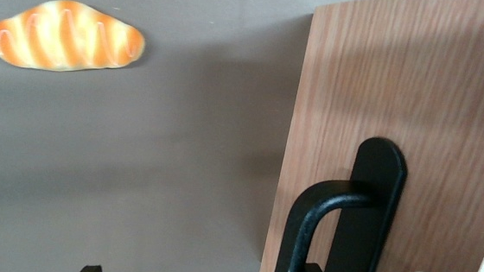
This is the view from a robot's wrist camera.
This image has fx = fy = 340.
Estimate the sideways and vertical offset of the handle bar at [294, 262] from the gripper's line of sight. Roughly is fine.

Roughly 2 in to the right and 0 in down.

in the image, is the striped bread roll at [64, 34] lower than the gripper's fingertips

No.

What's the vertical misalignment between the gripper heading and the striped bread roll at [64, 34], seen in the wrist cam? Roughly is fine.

Moving 5 in up aligns it.

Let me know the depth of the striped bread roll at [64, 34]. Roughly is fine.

Roughly 12 in.

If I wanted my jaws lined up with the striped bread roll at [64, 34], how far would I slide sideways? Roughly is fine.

5 in to the left.

